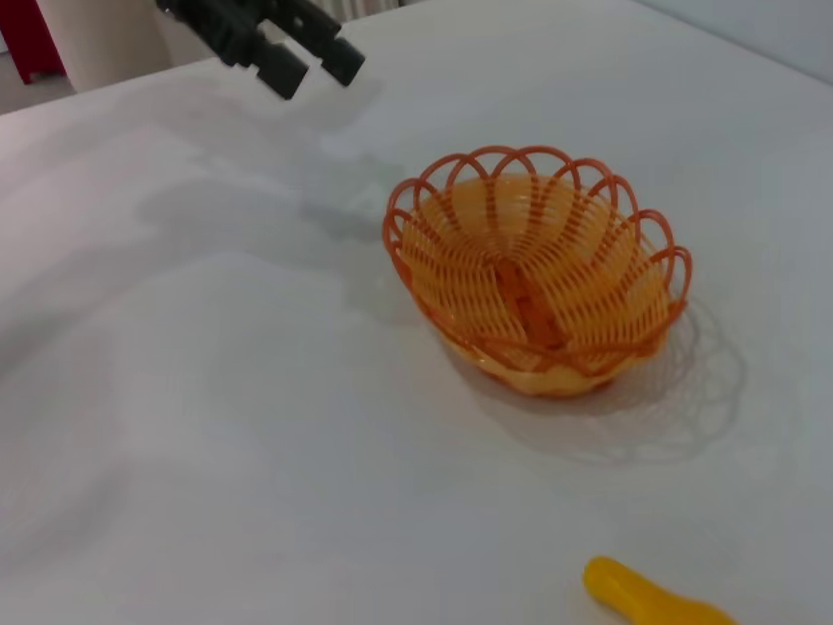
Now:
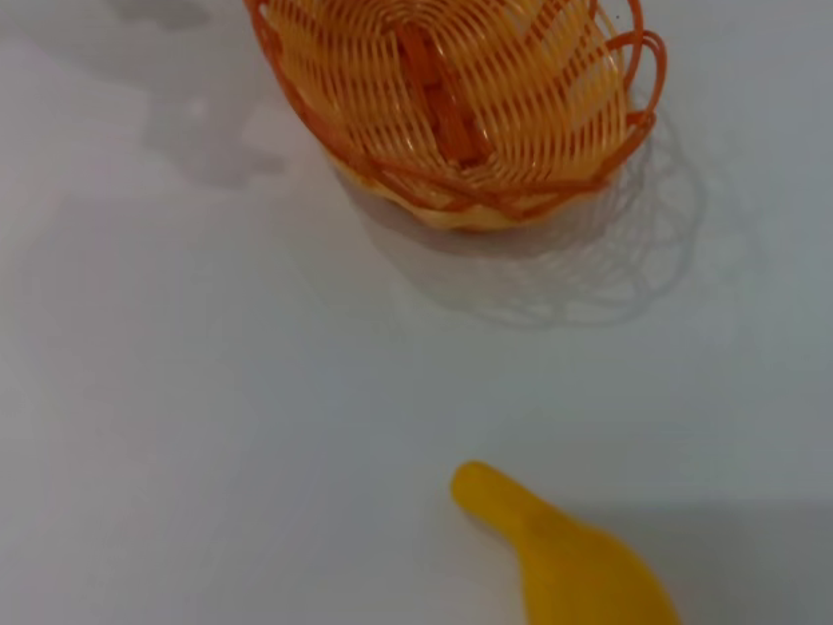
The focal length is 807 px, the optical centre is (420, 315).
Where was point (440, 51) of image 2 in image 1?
[527, 276]
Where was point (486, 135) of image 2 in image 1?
[564, 329]
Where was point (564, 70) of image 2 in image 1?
[622, 280]
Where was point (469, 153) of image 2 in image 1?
[552, 341]
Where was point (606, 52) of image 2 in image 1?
[650, 265]
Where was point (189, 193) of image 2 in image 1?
[342, 381]
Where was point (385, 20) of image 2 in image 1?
[485, 257]
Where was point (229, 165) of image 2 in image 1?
[371, 361]
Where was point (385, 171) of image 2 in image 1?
[488, 344]
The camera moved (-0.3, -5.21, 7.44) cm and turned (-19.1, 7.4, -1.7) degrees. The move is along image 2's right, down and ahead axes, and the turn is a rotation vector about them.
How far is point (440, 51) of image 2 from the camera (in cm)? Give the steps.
Match in image 1: (527, 276)
Lens distortion: small
With the camera's turn undone = (527, 276) rotated by (19.1, -7.4, 1.7) degrees = (431, -6)
Shift in y = -6 - 51 = -57 px
Pixels from centre = -6 - 315 = -321 px
Depth = (focal length · move down - pixels from centre · move ahead) / shift = (807 · (-5.21) - (-321) · 7.44) / (-57) = (-4204.47 - (-2388.24)) / (-57) = -1816.23 / (-57) = 31.9 cm
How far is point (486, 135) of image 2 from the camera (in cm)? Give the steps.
Match in image 1: (564, 329)
Lens distortion: small
With the camera's turn undone = (564, 329) rotated by (19.1, -7.4, 1.7) degrees = (466, 56)
Shift in y = 56 - 135 = -79 px
Pixels from centre = 56 - 315 = -259 px
Depth = (focal length · move down - pixels from centre · move ahead) / shift = (807 · (-5.21) - (-259) · 7.44) / (-79) = (-4204.47 - (-1926.96)) / (-79) = -2277.51 / (-79) = 28.8 cm
